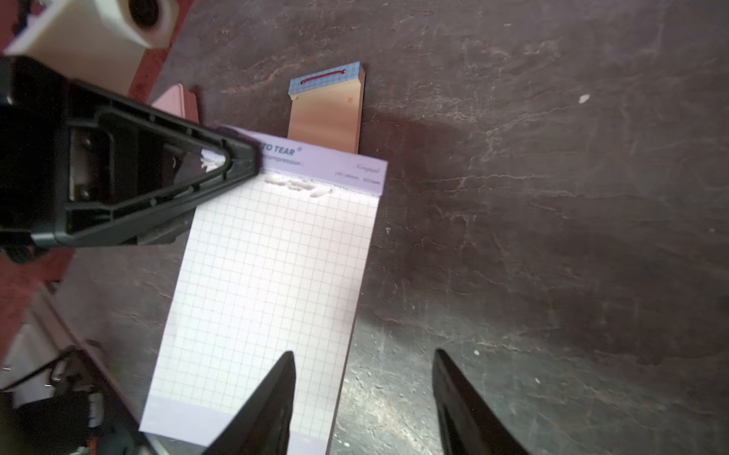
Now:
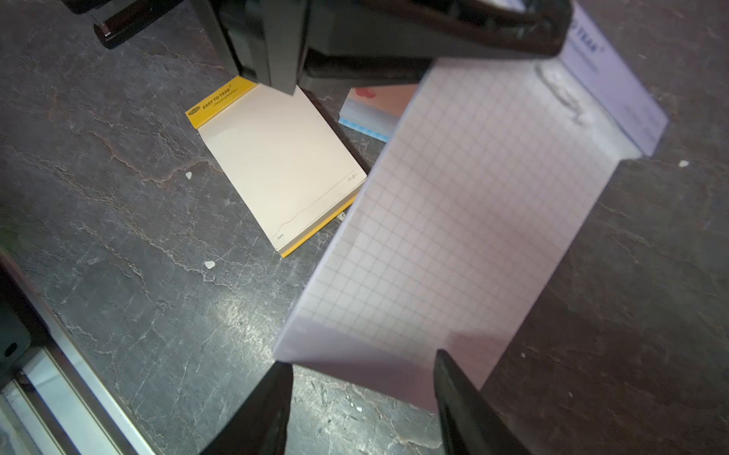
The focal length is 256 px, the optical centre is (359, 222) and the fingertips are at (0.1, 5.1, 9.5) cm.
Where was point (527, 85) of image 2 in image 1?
[266, 190]
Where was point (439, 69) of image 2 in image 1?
[199, 211]
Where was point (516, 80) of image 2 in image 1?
[257, 190]
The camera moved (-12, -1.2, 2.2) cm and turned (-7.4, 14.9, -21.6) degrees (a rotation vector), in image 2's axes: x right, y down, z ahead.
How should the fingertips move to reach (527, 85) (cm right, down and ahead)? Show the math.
Match in image 1: (266, 190)
Lens distortion: small
With the camera's turn undone = (266, 190) rotated by (7.4, -14.9, 21.6) degrees = (207, 97)
Disparity in x = 207 − 527 = -320 px
Pixels from centre = 207 − 359 = -152 px
Depth = (focal length × move right − pixels from centre × move ahead) / disparity = (256 × (-12) − (-152) × 2.2) / (-320) = (-3072 − (-334.4)) / (-320) = -2737.6 / (-320) = 8.6 cm
Right of the camera ≈ 5.6 cm
Down from the camera ≈ -4.3 cm
From the fingertips = (right, down, depth) − fingertips = (5.6, -4.3, 8.6) − (0.1, 5.1, 9.5) = (5.5, -9.4, -0.9) cm
Would the fingertips close on that exact spot? no
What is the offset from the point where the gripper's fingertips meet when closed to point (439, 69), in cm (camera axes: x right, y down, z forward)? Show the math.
Match in image 1: (199, 211)
Lens distortion: small
With the camera's turn undone = (199, 211) rotated by (7.4, -14.9, 21.6) degrees = (107, 82)
Disparity in x = 107 − 439 = -332 px
Pixels from centre = 107 − 359 = -252 px
Depth = (focal length × move right − pixels from centre × move ahead) / disparity = (256 × (-12) − (-252) × 2.2) / (-332) = (-3072 − (-554.4)) / (-332) = -2517.6 / (-332) = 7.6 cm
Right of the camera ≈ 2.4 cm
Down from the camera ≈ -4.2 cm
From the fingertips = (right, down, depth) − fingertips = (2.4, -4.2, 7.6) − (0.1, 5.1, 9.5) = (2.3, -9.3, -1.9) cm
Would the fingertips close on that exact spot? no
